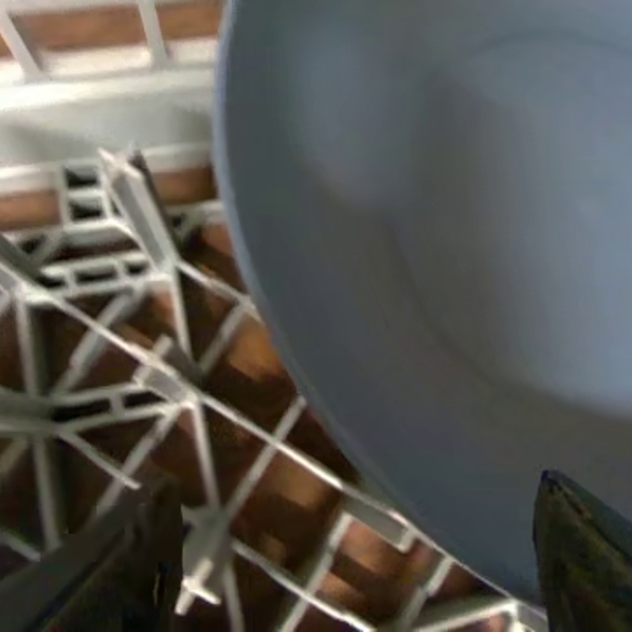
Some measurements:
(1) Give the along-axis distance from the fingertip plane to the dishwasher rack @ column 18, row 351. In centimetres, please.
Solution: 11.3 centimetres.
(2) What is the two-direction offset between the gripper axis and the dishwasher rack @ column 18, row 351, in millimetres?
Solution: 122 millimetres to the left / 29 millimetres down.
